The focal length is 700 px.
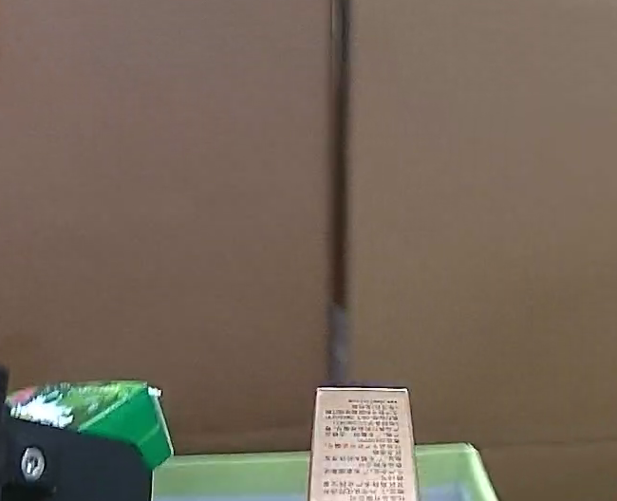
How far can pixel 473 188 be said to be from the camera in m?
0.296

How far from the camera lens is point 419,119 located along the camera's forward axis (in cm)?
28.9

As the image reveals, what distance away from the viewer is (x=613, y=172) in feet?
0.980

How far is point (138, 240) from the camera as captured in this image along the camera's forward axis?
0.948 ft

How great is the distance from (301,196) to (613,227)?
14.1cm

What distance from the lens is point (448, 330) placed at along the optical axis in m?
0.306

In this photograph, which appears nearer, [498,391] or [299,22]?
[299,22]

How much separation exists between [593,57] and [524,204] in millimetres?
75

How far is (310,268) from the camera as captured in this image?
29.8 cm

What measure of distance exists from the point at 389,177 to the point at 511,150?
5.4 centimetres

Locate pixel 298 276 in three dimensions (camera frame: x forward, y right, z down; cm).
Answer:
(29.8, -0.4, 1.1)

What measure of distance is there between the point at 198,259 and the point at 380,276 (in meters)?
0.076

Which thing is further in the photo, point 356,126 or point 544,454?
point 544,454

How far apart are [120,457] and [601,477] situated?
0.283m

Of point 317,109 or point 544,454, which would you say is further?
point 544,454

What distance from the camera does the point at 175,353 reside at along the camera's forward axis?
0.981 ft

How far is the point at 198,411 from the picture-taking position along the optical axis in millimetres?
304

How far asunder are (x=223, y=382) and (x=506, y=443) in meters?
0.136

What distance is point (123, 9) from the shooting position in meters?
0.272

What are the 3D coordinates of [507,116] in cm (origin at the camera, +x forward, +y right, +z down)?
(29.1, 8.3, -5.9)

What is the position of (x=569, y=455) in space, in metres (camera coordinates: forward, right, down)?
(0.322, 0.129, 0.098)
